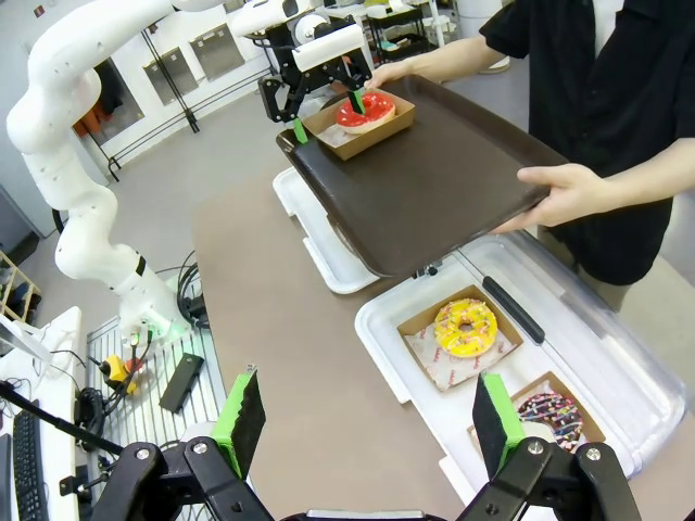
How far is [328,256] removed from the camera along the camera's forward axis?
761 millimetres

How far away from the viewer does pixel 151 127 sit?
366.5 centimetres

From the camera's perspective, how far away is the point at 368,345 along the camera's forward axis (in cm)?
59.2

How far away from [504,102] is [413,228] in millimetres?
2626

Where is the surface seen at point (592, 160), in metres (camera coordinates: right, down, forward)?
(0.358, -0.161, 0.485)

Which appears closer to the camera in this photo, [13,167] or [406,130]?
[406,130]

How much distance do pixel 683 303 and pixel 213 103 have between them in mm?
4314

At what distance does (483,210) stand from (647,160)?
0.269 metres

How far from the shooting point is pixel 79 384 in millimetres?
890

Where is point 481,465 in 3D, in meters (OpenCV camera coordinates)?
(0.173, 0.253, 0.449)

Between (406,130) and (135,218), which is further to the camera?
(135,218)

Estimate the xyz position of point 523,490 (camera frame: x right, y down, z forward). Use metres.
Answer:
(0.041, 0.051, 0.076)

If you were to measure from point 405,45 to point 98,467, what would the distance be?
3.155 m

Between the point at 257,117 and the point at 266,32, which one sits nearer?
the point at 266,32

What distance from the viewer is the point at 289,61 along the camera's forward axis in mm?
412

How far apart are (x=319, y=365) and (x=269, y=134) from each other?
2841 mm

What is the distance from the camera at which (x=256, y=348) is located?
0.681 meters

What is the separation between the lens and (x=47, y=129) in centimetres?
51.2

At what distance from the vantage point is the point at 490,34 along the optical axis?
0.622 meters

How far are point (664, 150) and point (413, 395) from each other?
0.498 m

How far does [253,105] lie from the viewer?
3624 millimetres

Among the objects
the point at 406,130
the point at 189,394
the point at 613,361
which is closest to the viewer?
the point at 613,361

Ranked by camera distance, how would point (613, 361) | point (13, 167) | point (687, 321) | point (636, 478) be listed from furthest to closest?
point (13, 167)
point (687, 321)
point (613, 361)
point (636, 478)
